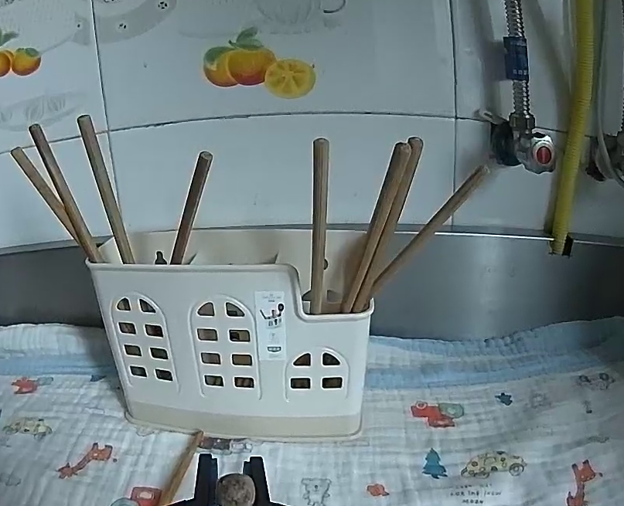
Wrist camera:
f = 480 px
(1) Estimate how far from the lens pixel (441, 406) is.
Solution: 0.375 m.
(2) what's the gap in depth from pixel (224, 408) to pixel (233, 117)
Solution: 0.100 m.
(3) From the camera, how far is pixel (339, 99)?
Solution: 0.428 m.
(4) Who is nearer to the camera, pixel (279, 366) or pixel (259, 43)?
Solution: Pixel (279, 366).
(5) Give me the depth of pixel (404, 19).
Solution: 0.403 m.
